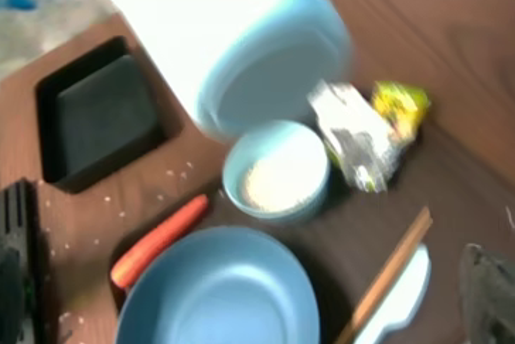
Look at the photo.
### Tell me the gap between the fingertips and the blue plate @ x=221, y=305. Roughly is fine.
Something like 41 centimetres.

